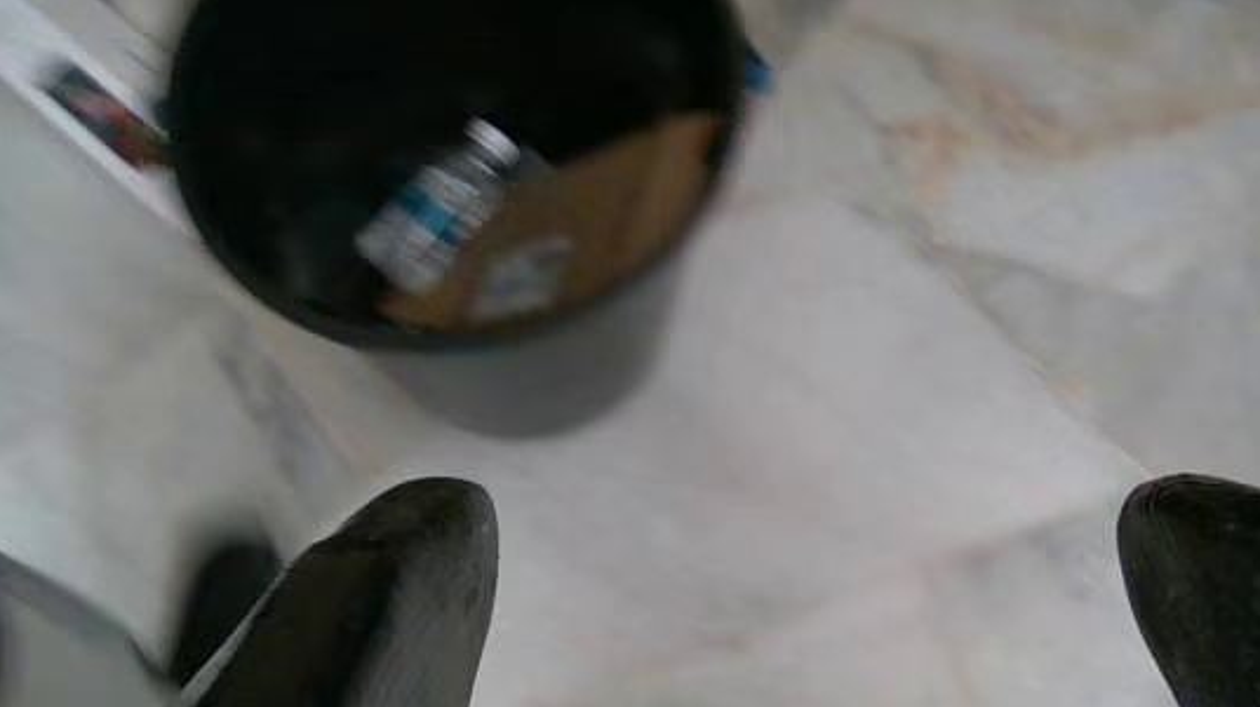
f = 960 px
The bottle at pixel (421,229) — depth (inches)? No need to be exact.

roughly 27in

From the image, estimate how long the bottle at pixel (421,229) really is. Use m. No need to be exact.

roughly 0.13m

